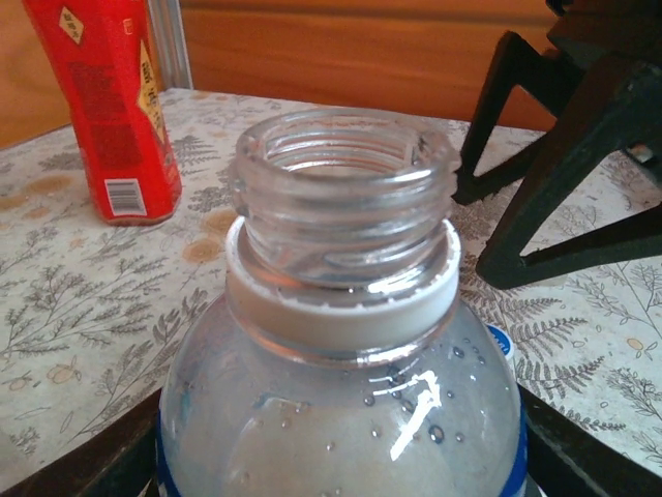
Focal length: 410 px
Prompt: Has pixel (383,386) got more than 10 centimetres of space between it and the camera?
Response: no

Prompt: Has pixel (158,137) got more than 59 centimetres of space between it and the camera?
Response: no

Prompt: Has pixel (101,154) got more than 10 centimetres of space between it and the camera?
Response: yes

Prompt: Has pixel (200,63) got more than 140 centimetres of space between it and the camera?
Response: no

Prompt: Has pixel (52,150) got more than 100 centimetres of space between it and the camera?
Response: no

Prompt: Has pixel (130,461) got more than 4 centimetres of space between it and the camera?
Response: yes

